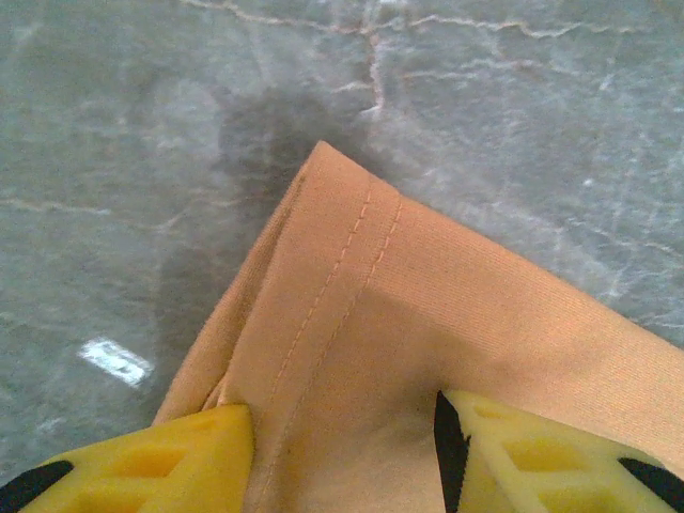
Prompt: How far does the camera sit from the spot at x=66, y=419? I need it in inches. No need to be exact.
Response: 4 inches from the camera.

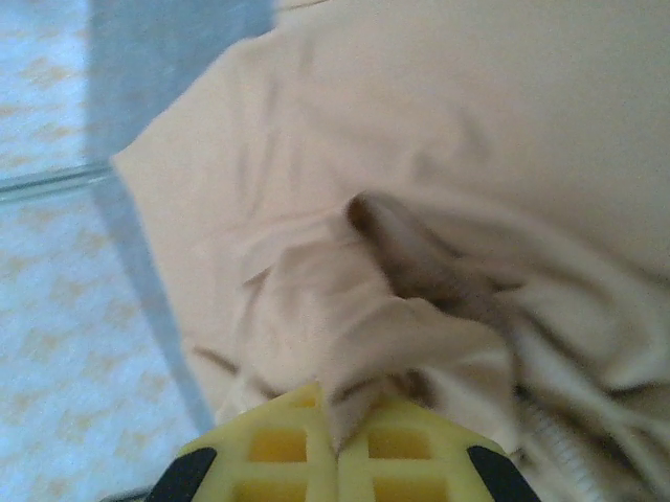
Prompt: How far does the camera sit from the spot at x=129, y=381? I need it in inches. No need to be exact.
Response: 28 inches from the camera.

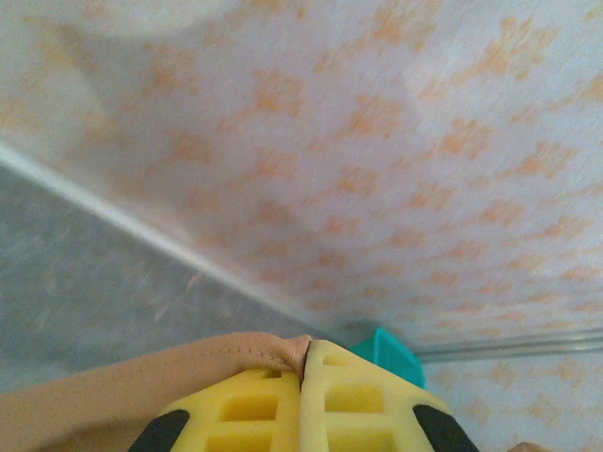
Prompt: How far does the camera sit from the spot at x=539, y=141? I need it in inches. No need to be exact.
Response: 14 inches from the camera.

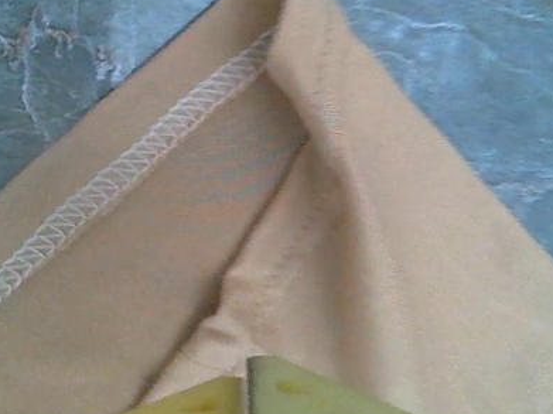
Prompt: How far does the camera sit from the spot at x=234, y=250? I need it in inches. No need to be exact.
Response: 5 inches from the camera.

